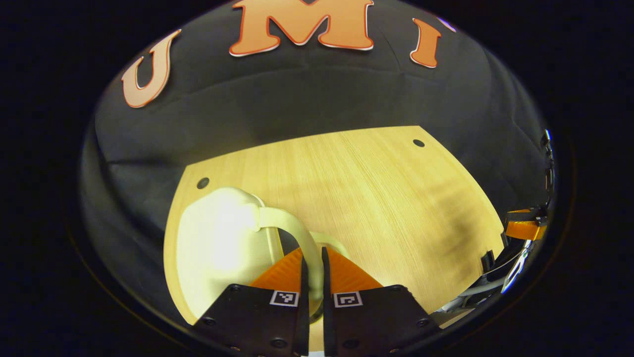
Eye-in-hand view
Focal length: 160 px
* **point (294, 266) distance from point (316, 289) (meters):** 0.03
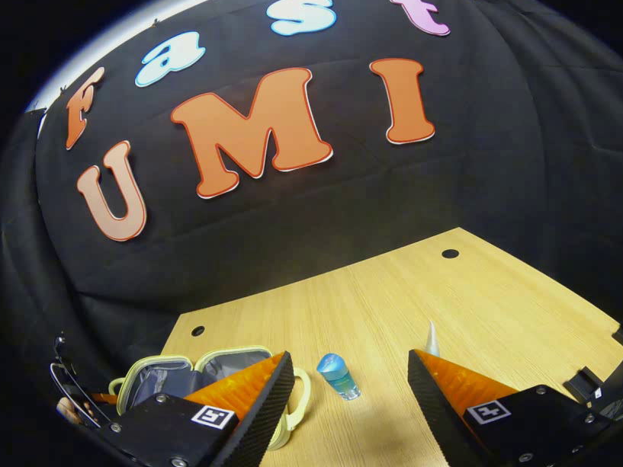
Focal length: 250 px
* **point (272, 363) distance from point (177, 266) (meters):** 0.69
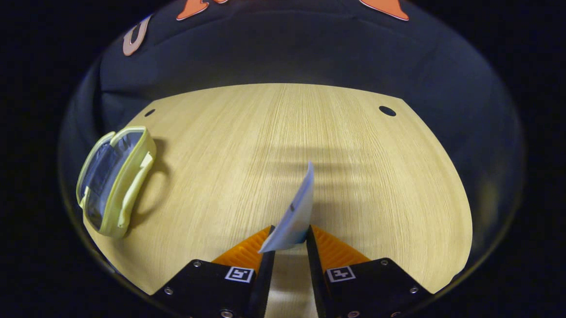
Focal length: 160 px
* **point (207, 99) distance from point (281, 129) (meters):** 0.31
